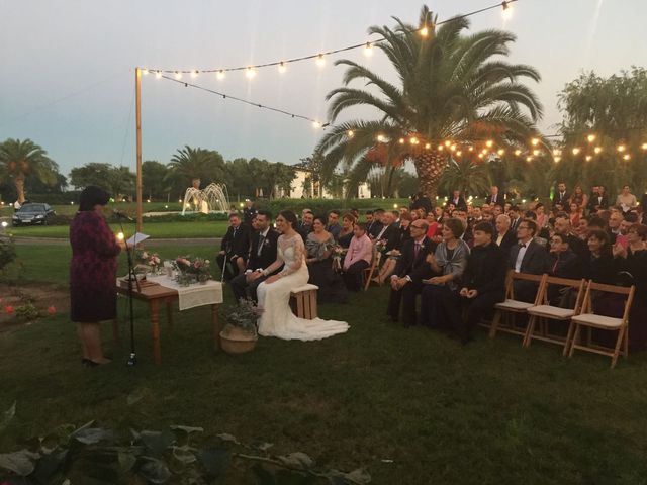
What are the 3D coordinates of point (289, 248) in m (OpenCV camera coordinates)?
(-0.49, 0.08, 7.08)

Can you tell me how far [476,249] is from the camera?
6711 mm

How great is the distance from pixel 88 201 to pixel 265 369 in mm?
2654

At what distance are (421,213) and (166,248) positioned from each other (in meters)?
9.58

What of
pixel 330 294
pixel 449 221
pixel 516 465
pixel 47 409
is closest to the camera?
pixel 516 465

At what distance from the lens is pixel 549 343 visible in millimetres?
6387

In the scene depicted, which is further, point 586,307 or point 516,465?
point 586,307

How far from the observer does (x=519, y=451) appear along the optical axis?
3711 mm

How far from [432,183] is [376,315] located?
37.8 ft

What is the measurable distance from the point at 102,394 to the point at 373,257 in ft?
20.3

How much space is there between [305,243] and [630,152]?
21860 millimetres

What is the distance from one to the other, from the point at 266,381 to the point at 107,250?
2222 mm

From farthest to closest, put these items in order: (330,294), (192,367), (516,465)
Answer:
(330,294) > (192,367) > (516,465)

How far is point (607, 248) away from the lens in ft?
20.4

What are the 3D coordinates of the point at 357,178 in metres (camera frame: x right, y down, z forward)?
(1.29, -2.45, 18.56)

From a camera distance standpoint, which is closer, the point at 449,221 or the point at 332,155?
the point at 449,221

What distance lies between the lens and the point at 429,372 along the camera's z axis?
5309 millimetres

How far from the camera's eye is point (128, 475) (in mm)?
994

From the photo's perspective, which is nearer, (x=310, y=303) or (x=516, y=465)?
(x=516, y=465)

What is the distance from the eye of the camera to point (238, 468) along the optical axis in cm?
350

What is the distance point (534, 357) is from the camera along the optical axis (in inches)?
228

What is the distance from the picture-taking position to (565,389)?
191 inches

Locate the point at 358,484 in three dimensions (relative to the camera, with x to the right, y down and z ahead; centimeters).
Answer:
(8, 57, 114)
